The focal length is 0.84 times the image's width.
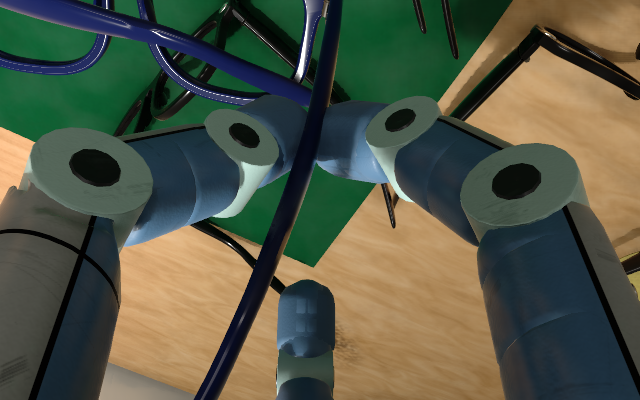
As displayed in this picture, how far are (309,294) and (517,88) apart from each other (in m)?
0.180

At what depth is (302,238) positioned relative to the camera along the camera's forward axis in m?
0.369

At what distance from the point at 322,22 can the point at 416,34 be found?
0.047 meters

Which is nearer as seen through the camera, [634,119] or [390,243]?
[634,119]

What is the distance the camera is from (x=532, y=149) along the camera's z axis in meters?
0.085

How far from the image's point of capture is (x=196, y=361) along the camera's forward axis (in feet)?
1.600

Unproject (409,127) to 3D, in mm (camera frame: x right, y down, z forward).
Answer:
(18, -14, 107)

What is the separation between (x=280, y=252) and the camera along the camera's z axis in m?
0.107

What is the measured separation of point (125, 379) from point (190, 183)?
0.499 m

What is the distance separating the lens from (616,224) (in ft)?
1.074

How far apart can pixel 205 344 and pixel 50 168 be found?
0.419 m

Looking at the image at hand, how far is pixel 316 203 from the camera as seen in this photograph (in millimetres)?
348

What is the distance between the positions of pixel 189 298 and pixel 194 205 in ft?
1.166

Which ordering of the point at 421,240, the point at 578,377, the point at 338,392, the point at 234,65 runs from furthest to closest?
the point at 338,392, the point at 421,240, the point at 234,65, the point at 578,377

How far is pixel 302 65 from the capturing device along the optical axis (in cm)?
17.5

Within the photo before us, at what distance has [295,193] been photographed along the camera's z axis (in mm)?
112

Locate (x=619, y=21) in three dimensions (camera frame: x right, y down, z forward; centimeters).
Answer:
(14.1, -8.4, 25.4)

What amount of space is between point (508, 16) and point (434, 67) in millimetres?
42

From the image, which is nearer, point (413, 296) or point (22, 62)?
point (22, 62)

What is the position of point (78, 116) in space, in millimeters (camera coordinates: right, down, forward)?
(-148, -51, 331)

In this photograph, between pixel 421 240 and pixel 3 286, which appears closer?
pixel 3 286

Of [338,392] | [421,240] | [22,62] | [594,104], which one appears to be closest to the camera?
[22,62]

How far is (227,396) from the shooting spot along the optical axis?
1.701 ft
